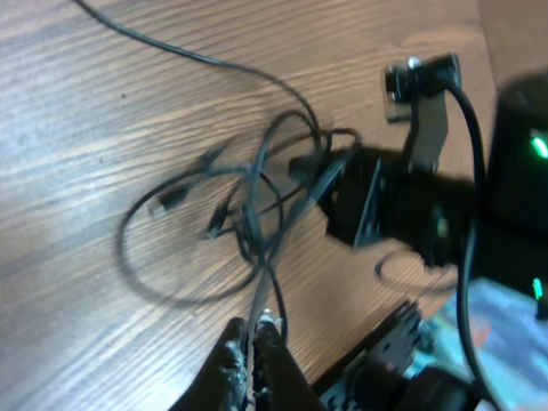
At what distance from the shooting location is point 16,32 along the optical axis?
11.61 inches

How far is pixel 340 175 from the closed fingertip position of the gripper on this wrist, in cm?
19.9

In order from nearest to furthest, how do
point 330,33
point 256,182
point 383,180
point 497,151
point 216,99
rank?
point 497,151 → point 383,180 → point 216,99 → point 256,182 → point 330,33

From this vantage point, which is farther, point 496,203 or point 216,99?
point 216,99

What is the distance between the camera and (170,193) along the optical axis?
369 mm

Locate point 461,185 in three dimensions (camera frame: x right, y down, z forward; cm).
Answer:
(11.5, -1.2, 23.2)

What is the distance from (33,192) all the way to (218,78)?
21.5 centimetres

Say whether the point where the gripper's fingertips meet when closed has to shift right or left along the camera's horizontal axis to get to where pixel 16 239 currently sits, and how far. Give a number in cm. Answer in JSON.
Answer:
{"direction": "left", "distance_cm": 20.7}

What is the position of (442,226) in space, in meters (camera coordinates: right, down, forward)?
(0.101, 0.013, 0.228)

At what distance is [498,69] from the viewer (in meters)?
0.722

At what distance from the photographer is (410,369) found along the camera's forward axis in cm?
54.6

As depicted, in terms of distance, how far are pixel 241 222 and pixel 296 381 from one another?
0.356 m

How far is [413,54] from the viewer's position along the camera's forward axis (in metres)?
0.593

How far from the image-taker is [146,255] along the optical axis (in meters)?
0.355

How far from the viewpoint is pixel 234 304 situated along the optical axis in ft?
1.345

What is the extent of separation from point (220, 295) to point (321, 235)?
155 millimetres

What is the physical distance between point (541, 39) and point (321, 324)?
0.616 m

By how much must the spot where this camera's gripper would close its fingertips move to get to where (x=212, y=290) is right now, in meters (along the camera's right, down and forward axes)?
(-0.060, 0.057, 0.300)

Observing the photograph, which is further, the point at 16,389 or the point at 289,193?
the point at 289,193

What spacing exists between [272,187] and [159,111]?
15.4 cm

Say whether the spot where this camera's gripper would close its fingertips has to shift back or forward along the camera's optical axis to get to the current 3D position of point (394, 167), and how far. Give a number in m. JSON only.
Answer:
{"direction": "forward", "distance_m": 0.155}

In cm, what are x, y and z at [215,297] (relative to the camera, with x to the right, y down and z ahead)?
(-6.3, 9.9, 39.7)

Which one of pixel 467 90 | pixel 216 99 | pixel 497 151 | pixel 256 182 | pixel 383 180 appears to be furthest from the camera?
pixel 467 90

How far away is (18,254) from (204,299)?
178 millimetres

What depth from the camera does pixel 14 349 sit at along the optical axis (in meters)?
0.293

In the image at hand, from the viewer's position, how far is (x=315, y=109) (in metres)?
0.478
